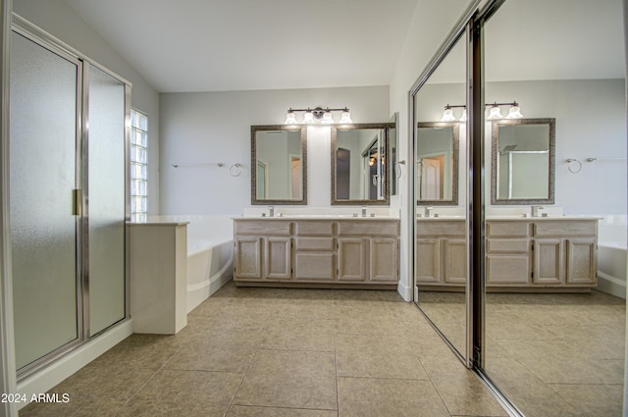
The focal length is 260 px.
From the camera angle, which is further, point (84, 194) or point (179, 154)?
point (179, 154)

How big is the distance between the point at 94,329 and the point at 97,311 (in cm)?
10

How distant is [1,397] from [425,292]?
261 cm

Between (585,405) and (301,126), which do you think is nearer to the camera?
(585,405)

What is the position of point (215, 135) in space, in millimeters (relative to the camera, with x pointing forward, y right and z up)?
(3498, -1346, 991)

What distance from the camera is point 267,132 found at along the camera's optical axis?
11.3 feet

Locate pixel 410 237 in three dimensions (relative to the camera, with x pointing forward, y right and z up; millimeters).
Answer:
(2523, 952, -290)

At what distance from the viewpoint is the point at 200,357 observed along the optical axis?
1.60 metres

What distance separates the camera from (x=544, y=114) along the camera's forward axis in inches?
43.8

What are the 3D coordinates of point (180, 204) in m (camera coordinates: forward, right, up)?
(3.53, -1.84, 0.05)

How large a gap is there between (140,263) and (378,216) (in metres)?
2.57

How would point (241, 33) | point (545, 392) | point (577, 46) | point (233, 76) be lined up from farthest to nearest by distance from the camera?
point (233, 76) → point (241, 33) → point (545, 392) → point (577, 46)

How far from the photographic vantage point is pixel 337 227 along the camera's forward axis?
9.53 ft

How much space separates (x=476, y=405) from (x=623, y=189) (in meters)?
1.11

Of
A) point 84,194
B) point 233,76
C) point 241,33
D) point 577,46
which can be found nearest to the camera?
point 577,46

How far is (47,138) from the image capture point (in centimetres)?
135

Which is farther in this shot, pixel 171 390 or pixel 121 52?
pixel 121 52

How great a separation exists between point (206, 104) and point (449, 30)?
3001mm

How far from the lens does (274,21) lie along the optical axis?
7.77 feet

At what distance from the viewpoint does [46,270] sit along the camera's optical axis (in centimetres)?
135

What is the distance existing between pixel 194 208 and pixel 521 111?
352cm

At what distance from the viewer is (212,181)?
351cm

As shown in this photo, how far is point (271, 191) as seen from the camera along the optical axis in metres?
3.42
